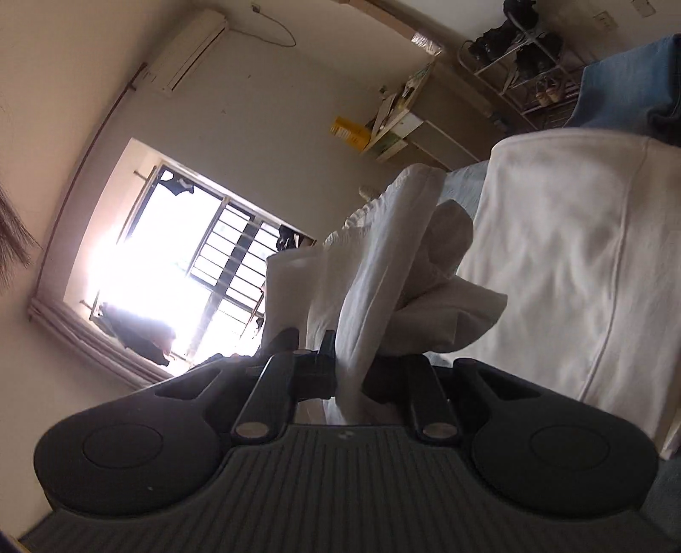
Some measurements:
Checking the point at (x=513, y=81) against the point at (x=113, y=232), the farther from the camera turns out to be the point at (x=113, y=232).
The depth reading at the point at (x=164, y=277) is 2.42 m.
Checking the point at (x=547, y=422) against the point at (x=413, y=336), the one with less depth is the point at (x=547, y=422).
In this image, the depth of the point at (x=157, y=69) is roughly 1.59 m.
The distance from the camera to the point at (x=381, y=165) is 1.94 m.
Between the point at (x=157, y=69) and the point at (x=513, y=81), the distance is 2.22 m.
